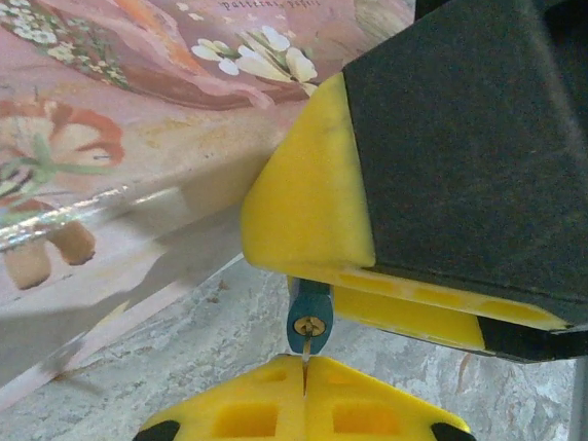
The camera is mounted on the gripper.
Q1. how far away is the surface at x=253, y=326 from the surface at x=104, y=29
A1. 11.0cm

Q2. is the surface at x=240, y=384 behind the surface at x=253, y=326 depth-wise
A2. no

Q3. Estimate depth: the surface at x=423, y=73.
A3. 6.2cm

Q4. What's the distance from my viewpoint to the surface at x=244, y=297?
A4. 16.1cm

